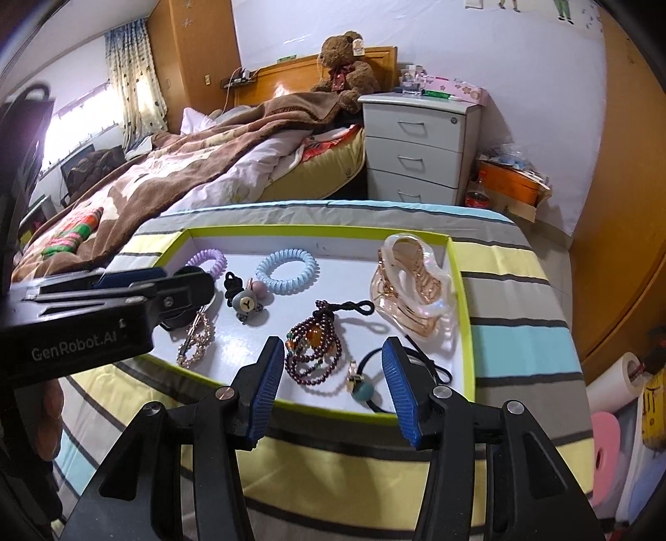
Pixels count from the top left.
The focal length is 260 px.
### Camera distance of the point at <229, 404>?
~7.2 cm

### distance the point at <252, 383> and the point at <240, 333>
~11.6 cm

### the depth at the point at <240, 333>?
~19.0 cm

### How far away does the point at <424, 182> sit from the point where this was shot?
~87.3 cm

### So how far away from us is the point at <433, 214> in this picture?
~28.5 cm

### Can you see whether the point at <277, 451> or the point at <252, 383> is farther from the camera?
The point at <277, 451>

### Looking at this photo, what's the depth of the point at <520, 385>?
~13.2 cm

